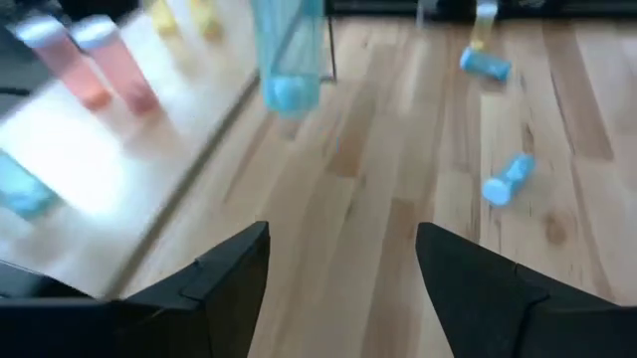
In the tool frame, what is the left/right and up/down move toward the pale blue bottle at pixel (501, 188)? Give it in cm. 16.2 centimeters right, 5.6 centimeters down
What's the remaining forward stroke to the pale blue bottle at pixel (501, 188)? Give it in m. 0.191 meters
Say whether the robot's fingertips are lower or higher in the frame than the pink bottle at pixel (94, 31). lower
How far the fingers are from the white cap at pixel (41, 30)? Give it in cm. 26.3 centimeters
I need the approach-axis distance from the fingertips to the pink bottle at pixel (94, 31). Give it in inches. 5.2 inches
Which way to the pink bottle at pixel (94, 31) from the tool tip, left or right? left
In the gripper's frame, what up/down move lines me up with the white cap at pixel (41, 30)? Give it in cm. 7.8 centimeters up
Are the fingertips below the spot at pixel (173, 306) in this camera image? no
